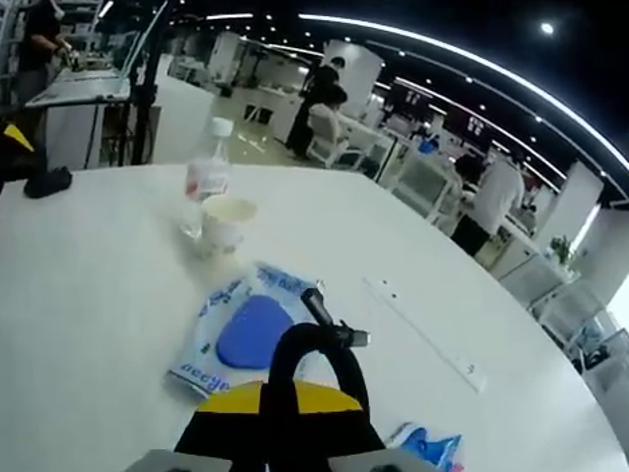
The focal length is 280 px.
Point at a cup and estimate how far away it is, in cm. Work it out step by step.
Pixel: (227, 213)
Endpoints: (225, 255), (230, 196)
Span in the image = sqrt((230 - 225)^2 + (255 - 196)^2) = 59 px
Actual span ≈ 7.9 cm
Distance = focal length * actual span / span in the image = 280 * 7.9 / 59 = 37.5 cm
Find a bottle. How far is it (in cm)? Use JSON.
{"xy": [209, 169], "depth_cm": 35.9}
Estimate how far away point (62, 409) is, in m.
0.167
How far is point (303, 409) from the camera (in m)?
0.084
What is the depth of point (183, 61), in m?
4.638
